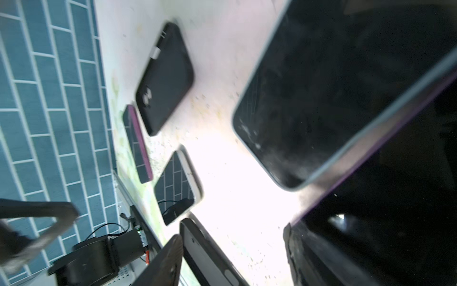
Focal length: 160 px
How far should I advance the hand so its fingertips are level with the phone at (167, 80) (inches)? 6.3 inches along the approach axis.
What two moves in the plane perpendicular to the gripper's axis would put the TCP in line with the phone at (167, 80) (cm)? It's 8.0 centimetres left and 6.9 centimetres up.
